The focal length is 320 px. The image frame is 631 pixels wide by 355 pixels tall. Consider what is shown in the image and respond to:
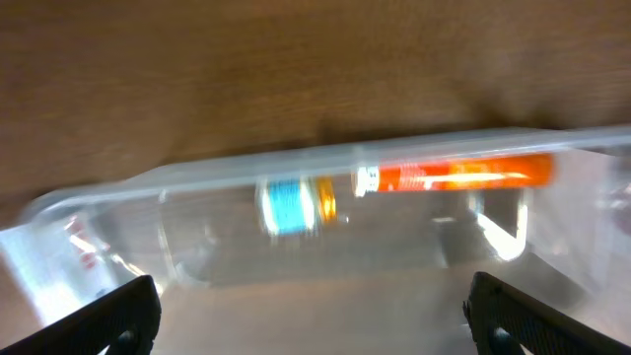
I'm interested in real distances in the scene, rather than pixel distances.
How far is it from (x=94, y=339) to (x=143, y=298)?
0.019m

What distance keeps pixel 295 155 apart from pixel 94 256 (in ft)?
0.639

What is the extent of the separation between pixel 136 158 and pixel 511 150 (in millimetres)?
280

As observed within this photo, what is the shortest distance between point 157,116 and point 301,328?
0.717ft

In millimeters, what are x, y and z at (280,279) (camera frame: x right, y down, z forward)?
(-32, 88, 278)

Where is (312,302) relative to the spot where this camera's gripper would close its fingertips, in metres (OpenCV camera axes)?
(-0.004, 0.076, 0.189)

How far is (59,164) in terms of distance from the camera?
0.826ft

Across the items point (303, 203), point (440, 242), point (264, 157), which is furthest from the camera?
point (440, 242)

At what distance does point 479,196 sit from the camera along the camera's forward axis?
25.9 cm

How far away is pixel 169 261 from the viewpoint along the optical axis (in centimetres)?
27.3

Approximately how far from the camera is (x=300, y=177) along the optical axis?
0.213m

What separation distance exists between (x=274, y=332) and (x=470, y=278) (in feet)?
0.597

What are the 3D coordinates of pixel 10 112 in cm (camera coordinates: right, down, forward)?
(-23.4, -5.0, 24.2)

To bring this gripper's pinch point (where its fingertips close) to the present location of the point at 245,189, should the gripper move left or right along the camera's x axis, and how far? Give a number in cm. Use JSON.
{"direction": "left", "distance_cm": 5.6}

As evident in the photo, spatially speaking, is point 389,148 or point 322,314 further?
point 322,314

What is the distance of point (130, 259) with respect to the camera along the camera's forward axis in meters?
0.273

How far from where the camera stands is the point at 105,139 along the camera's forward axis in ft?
0.810

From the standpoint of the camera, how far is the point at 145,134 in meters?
0.246

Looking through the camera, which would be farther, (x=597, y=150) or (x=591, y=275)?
(x=591, y=275)

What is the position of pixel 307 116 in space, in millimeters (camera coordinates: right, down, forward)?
(-8, -47, 243)

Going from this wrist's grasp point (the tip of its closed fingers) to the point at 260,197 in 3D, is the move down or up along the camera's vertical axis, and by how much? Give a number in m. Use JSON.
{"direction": "up", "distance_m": 0.021}

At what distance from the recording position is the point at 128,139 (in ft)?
0.810

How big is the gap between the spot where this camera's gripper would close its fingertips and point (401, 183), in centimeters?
14.3

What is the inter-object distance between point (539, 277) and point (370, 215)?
0.162 meters

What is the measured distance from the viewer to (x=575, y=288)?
28.0cm

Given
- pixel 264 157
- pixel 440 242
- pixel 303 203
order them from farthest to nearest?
pixel 440 242 > pixel 264 157 > pixel 303 203
